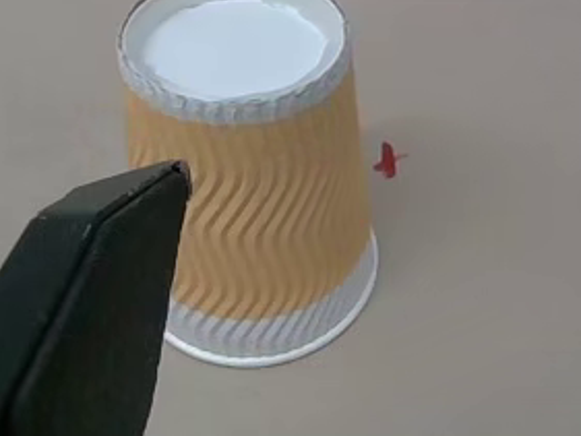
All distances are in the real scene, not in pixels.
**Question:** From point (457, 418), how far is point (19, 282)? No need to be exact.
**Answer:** I get 17 centimetres.

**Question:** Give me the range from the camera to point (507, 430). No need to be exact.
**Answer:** Somewhere near 22 centimetres.

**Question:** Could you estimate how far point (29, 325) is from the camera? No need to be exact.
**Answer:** I'd estimate 7 centimetres.

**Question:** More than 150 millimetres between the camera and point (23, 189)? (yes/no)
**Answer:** Yes

